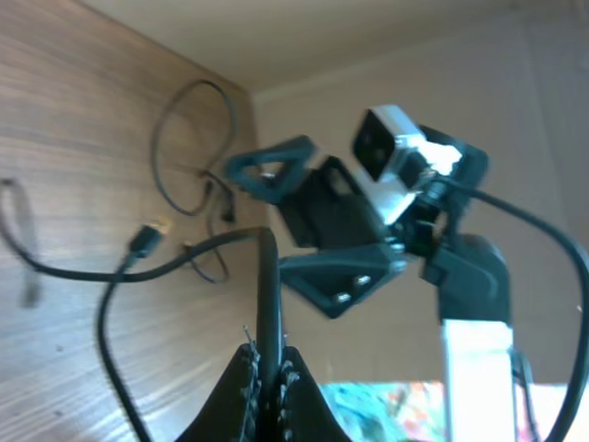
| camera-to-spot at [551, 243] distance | 83.6 cm |
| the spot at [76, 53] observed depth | 56.5 cm |
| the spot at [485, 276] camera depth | 32.5 cm |
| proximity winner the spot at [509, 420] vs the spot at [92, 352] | the spot at [509, 420] |
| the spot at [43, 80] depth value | 50.9 cm |
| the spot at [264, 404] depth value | 7.8 cm |
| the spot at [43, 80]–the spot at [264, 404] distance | 58.7 cm |
